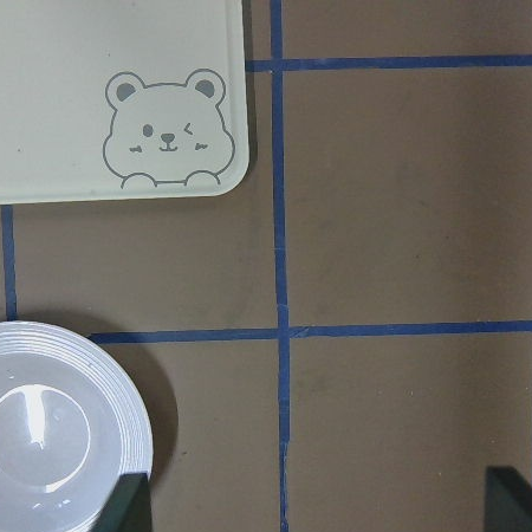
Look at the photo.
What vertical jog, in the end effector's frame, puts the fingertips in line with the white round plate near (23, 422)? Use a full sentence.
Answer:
The TCP, moving up or down in the tool frame to center on the white round plate near (23, 422), needs to go 10.7 cm down.
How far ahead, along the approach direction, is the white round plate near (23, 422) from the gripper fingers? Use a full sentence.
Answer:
Moving straight along its axis, the tool tip reaches the level of the white round plate near (23, 422) after 33.3 cm.
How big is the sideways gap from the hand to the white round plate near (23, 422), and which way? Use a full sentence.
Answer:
Compared with the fingertips, the white round plate near (23, 422) sits off to the side by 24.2 cm to the left.
